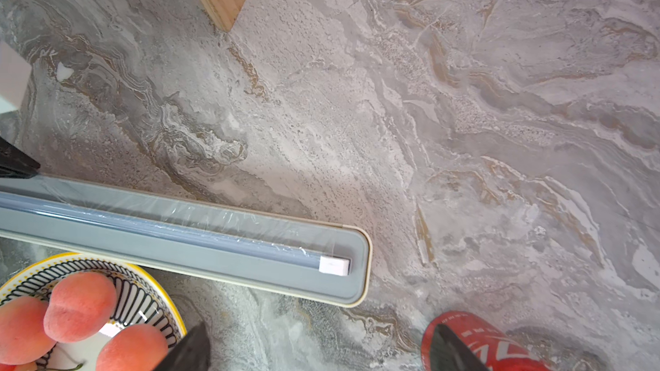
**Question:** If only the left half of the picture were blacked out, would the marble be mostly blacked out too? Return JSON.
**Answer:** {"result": "no"}

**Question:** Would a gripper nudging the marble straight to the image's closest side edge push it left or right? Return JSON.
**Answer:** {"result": "right"}

